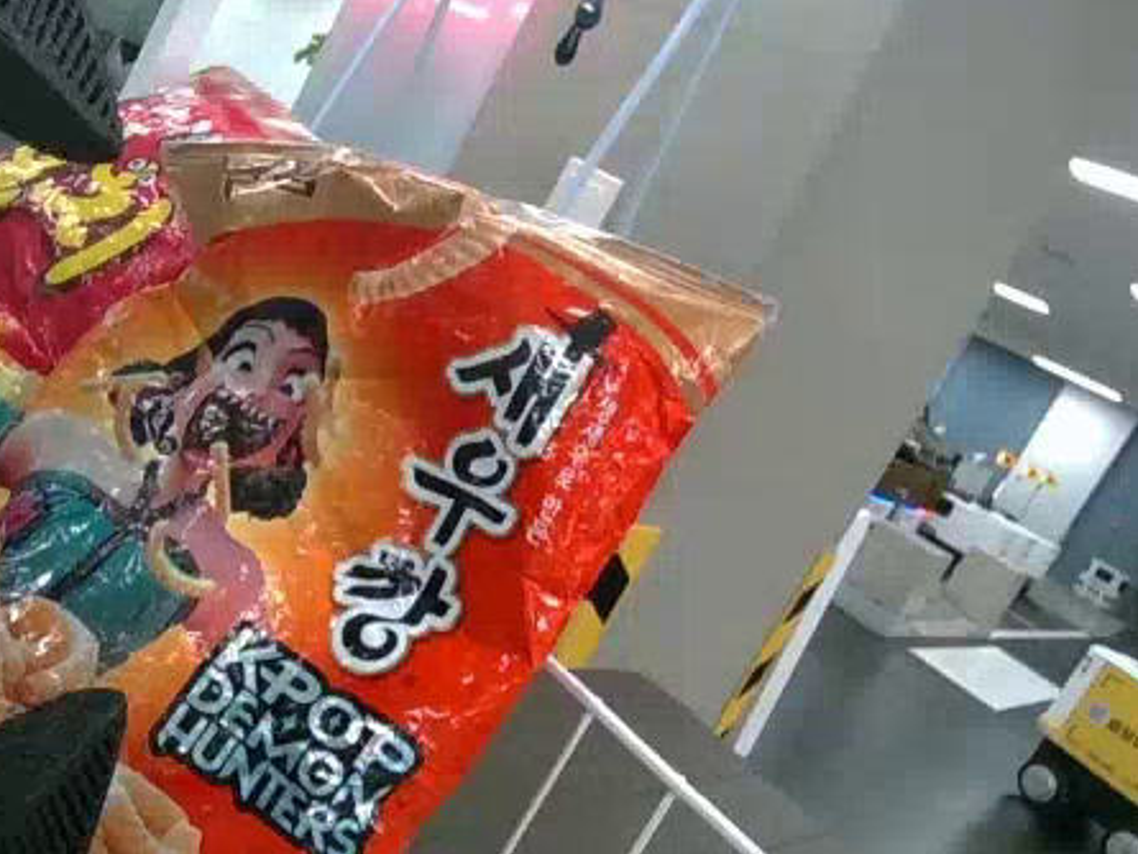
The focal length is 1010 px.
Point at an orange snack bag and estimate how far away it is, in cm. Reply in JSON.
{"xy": [315, 497], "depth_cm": 24.0}
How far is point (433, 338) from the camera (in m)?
0.241
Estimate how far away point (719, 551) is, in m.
1.649
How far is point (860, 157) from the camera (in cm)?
139.4
